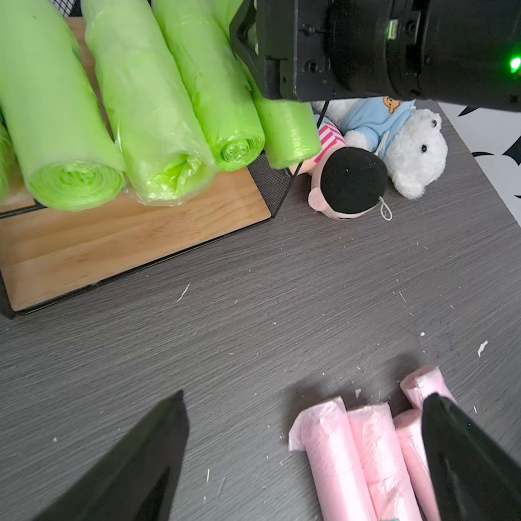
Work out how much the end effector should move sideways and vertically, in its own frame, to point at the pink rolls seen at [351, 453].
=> right: 52 millimetres / down: 229 millimetres
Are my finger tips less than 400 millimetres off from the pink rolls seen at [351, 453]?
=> yes
